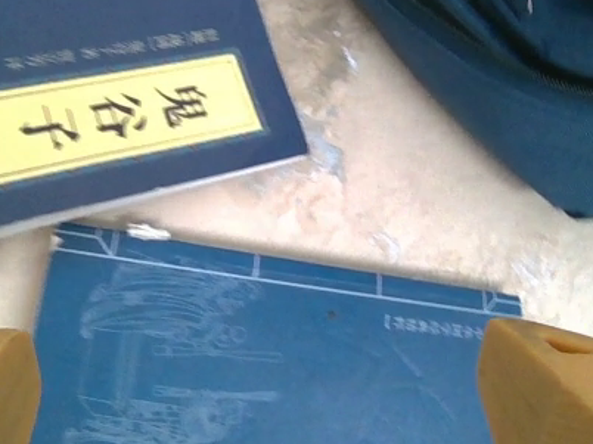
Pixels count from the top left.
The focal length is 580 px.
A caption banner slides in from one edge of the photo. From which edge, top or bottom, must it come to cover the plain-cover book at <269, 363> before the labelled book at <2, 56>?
Bottom
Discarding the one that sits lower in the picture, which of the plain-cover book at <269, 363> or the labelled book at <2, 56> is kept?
The labelled book
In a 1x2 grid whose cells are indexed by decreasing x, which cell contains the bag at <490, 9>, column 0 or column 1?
Column 0
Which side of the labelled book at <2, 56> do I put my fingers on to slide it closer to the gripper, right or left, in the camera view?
Left
